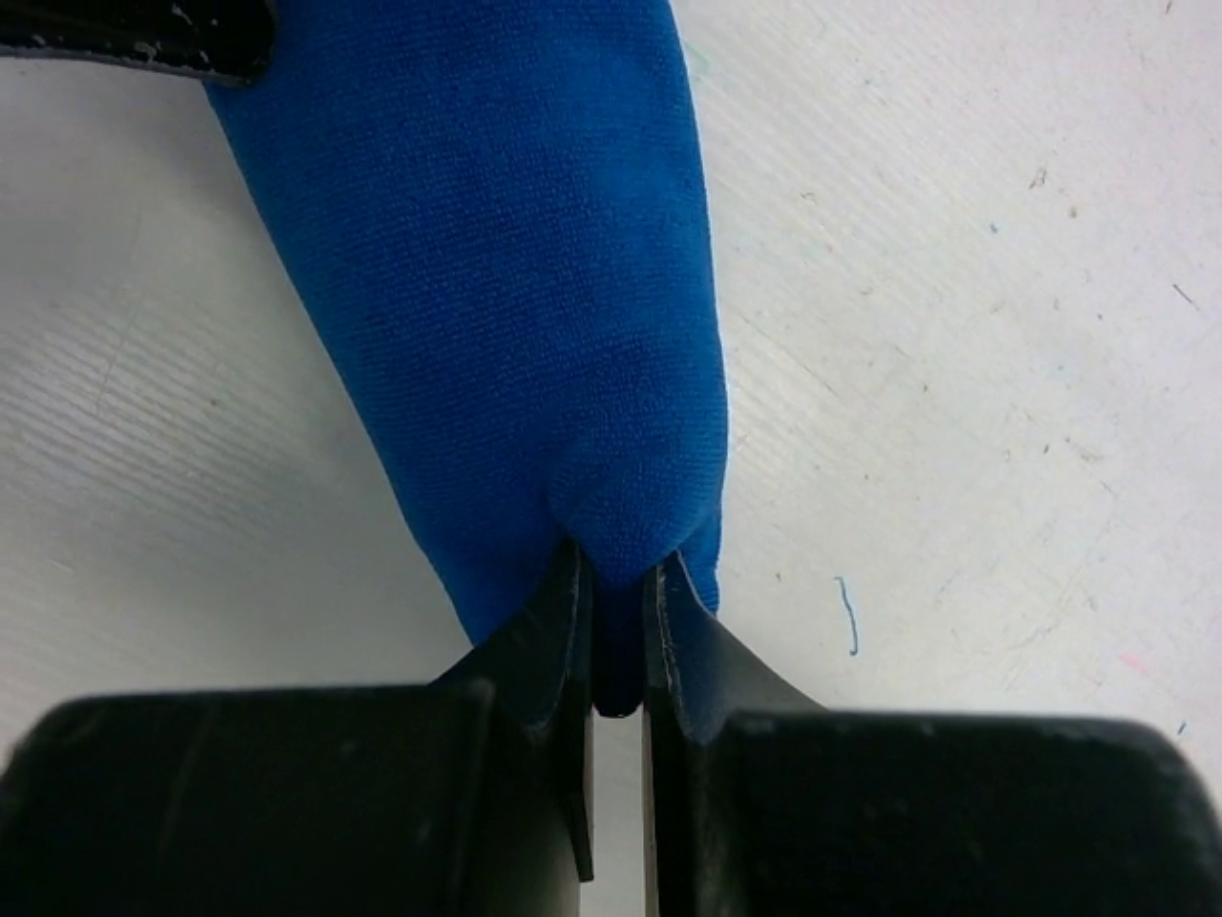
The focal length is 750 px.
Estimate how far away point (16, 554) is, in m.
0.159
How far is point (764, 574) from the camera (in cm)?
20.2
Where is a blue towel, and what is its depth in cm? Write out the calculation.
Location: (472, 170)
Endpoints: (337, 372), (714, 320)
Span in pixels = √((714 − 337)² + (372 − 320)²) = 381 px
True span ≈ 6.9 cm
Distance from the camera = focal length × true span ÷ span in pixels = 750 × 6.9 ÷ 381 = 13.6 cm
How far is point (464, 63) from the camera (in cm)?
12.2
